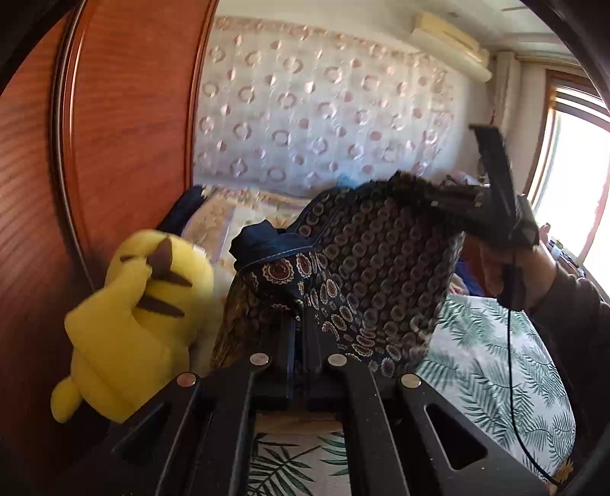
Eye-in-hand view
Of the spot at <294, 434> and the spot at <482, 167>, which lies nearer to the camera?
Answer: the spot at <294, 434>
So how far away from us is the wooden wardrobe door at <114, 134> in this picture?
Answer: 0.39 meters
Please report the distance between the lens and the spot at <352, 117>.
Answer: 1.62 meters
I want to know how far the spot at <358, 105> is from the camera.
Answer: 1.56 meters
Compute the depth of the spot at <245, 104> in camera coordinates.
Answer: 1.54 meters
Tell me if the spot at <239, 87> is farther away than the spot at <163, 316>. (yes/no)
Answer: yes
